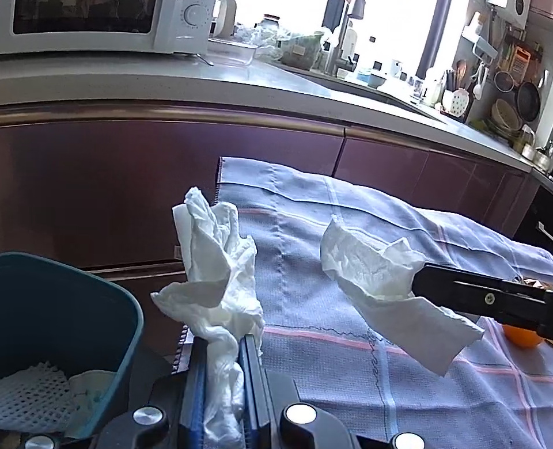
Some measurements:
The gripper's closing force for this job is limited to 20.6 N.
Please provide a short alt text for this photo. Robotic grippers handle crumpled white paper in a kitchen, above a checked cloth and beside a dark teal bin.
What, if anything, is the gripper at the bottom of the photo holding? A crumpled white tissue
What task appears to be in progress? The robot appears to be clearing away used tissues, probably into the nearby bin.
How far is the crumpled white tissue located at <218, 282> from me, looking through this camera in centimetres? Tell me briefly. About 11.7 cm.
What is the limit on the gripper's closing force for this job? 20.6 N
